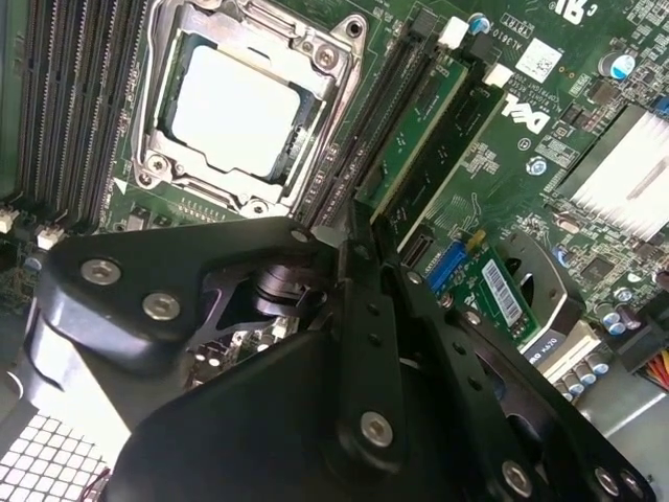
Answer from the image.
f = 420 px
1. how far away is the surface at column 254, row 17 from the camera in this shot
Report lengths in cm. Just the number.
14.5
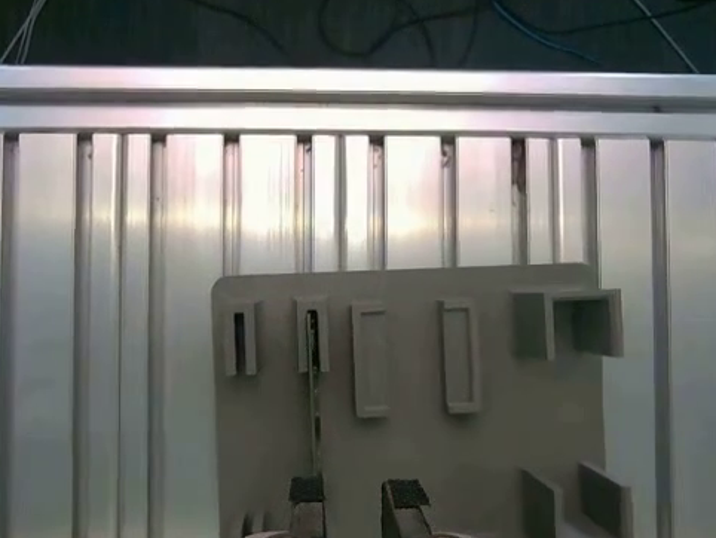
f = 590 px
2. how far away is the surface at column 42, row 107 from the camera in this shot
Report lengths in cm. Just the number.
30.7
